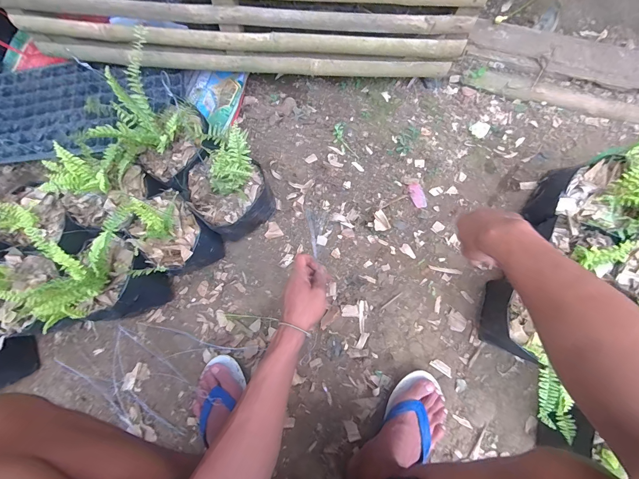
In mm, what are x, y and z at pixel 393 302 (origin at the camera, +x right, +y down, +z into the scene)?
(159, 135, 656)

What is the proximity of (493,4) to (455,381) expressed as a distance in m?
0.991

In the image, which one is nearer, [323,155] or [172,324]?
[172,324]

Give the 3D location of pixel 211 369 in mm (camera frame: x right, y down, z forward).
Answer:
(-213, 257, 603)

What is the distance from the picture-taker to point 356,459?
0.550 metres

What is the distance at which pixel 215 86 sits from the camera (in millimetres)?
824

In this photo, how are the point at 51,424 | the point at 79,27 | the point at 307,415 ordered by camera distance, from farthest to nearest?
the point at 79,27, the point at 307,415, the point at 51,424

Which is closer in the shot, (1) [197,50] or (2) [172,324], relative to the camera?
(2) [172,324]

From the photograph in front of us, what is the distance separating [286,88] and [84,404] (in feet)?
2.866

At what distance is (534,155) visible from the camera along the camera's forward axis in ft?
2.450

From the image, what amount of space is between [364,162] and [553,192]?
15.83 inches

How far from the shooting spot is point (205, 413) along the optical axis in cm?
57.6

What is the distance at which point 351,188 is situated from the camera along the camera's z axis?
2.387ft

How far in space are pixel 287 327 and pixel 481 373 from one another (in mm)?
434

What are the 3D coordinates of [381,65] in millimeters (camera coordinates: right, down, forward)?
(146, -408, 718)

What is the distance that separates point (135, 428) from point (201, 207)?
46.5 cm

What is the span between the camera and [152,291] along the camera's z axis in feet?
2.055

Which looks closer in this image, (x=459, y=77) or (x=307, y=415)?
(x=307, y=415)

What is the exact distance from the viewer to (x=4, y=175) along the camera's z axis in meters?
0.789

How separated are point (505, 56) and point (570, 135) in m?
0.253

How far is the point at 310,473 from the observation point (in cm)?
59.2

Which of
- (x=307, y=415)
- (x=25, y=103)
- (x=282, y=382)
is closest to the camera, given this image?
(x=282, y=382)

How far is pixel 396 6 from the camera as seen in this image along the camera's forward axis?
60.1cm
